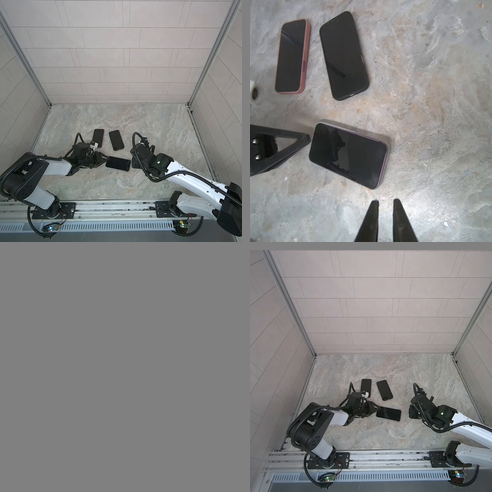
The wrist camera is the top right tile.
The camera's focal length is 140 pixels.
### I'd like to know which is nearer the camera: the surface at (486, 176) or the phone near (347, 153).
surface at (486, 176)

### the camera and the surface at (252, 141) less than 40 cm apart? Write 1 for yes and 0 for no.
1

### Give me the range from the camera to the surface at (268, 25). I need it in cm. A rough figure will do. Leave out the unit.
37

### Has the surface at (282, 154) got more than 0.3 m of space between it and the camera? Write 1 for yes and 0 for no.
0

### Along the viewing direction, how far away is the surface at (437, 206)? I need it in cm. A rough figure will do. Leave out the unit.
18

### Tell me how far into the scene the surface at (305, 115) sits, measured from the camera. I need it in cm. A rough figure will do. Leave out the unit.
29

